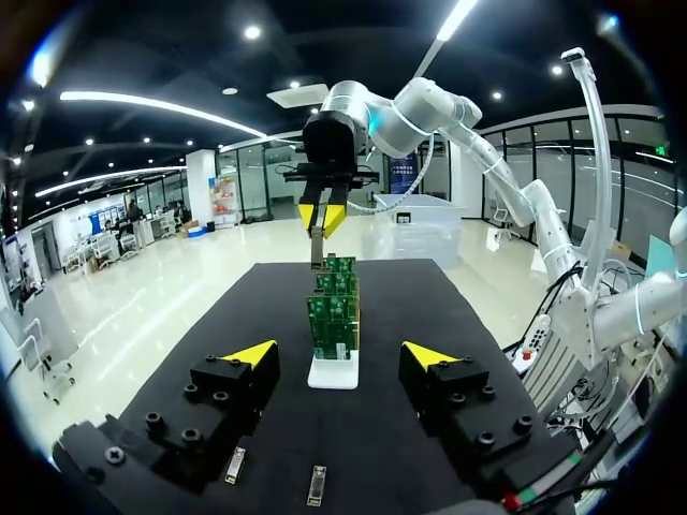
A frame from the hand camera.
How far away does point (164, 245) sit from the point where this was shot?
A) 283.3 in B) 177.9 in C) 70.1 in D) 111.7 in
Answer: B
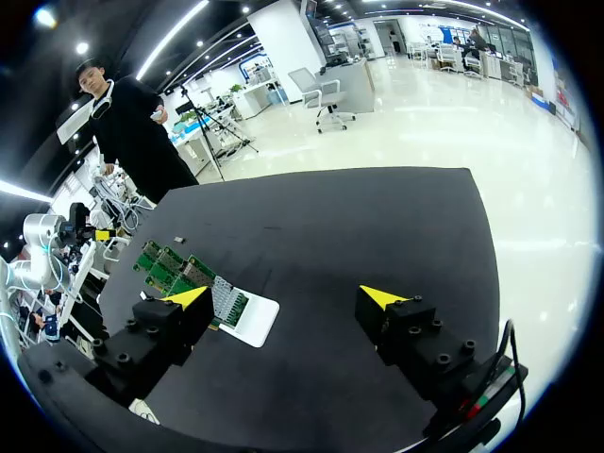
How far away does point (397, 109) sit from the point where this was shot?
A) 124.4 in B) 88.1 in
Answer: B
